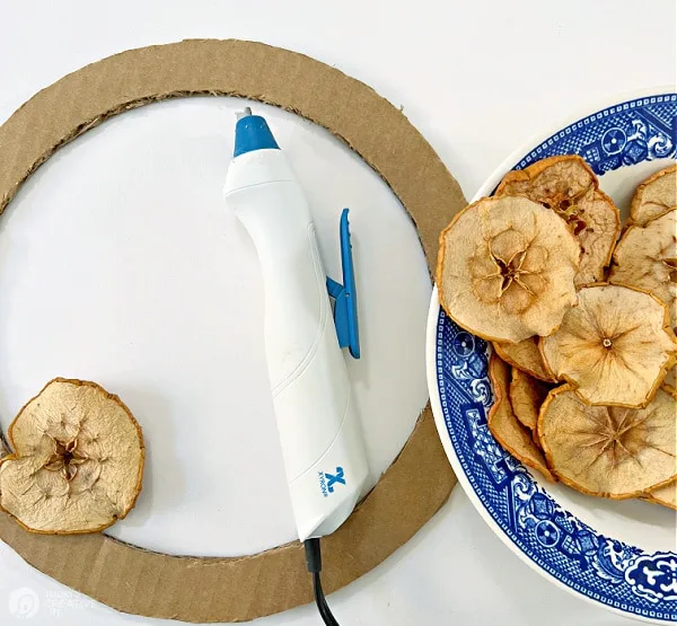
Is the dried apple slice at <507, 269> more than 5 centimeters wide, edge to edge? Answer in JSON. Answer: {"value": true}
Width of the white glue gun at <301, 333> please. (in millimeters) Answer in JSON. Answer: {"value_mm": 42}
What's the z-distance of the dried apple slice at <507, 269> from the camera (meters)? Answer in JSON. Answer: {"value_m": 0.440}
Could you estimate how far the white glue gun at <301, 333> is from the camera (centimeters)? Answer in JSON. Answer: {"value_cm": 47.9}
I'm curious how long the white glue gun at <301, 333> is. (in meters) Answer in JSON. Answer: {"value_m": 0.194}
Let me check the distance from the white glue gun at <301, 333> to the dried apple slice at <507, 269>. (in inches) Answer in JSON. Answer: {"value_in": 4.0}
